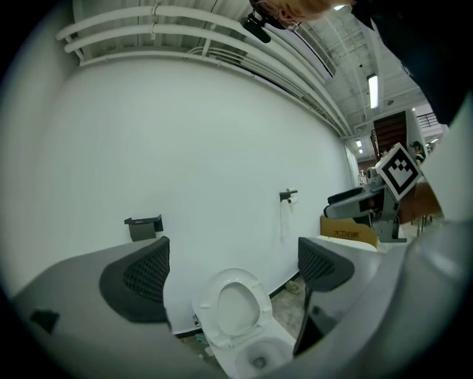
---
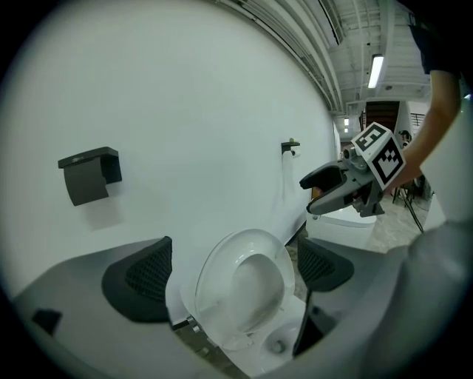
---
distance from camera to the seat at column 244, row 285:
10.4 inches.
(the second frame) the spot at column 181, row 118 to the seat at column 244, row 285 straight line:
24.3 inches.
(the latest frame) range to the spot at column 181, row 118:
14.5 inches.
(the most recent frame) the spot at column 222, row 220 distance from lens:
21.4 inches.
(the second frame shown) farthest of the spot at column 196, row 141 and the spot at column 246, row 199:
The spot at column 246, row 199.
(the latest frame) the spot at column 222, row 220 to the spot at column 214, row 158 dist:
11.9 inches.
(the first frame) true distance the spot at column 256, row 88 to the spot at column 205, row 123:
37.0 inches.
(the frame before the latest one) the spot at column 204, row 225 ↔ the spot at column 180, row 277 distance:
14.8 inches.
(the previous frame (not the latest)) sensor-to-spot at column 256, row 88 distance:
42.1 inches.
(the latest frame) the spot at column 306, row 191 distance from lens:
51.7 inches.
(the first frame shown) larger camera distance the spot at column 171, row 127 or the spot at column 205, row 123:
The spot at column 205, row 123.
